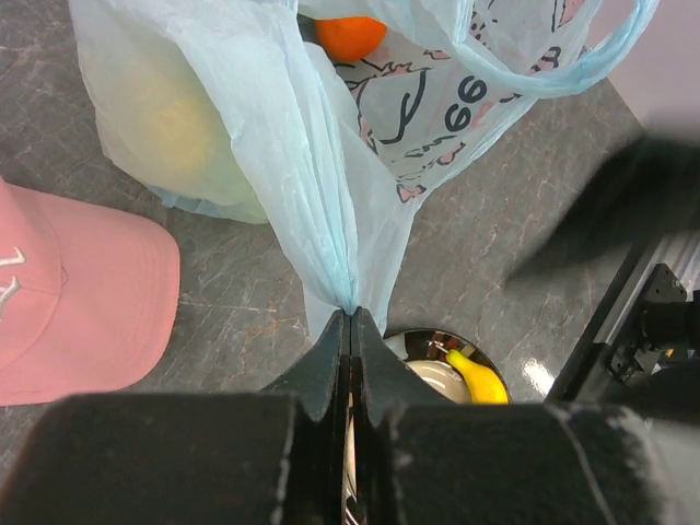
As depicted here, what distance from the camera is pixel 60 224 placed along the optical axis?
0.31m

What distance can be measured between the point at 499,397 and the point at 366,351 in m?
0.36

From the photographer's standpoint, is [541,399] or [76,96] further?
[541,399]

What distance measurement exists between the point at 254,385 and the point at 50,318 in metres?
0.16

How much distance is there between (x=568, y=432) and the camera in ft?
0.10

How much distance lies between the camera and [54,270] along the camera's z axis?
0.28 meters

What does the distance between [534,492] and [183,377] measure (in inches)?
14.68

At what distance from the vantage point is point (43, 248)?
28.0cm

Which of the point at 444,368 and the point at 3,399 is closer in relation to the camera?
the point at 3,399

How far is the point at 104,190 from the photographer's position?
0.36m

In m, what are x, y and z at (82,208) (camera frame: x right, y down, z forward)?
(-0.214, -0.044, 0.332)

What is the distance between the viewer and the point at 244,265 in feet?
1.29

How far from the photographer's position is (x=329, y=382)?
8.5 cm

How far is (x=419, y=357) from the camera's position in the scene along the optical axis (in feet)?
1.41

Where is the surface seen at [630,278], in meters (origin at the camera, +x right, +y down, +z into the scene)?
(0.392, 0.020, 0.607)

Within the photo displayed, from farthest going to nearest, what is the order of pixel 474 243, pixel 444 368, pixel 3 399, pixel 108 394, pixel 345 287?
pixel 474 243
pixel 444 368
pixel 3 399
pixel 345 287
pixel 108 394

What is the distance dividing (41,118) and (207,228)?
0.510ft
